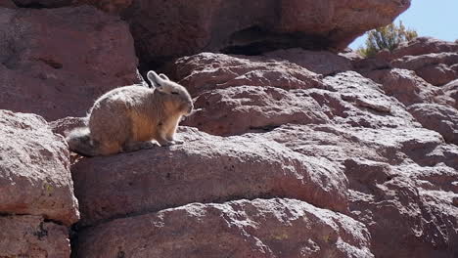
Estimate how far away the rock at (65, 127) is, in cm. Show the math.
Opposite edges: (52, 130), (87, 119)
Physical size ≈ 37.6 cm
Size in pixels = √((87 - 52)² + (130 - 119)²) = 37 px
Focal length ≈ 810 px
Distance from the camera = focal length · physical size / size in pixels = 810 · 37.6 / 37 = 823.1 cm
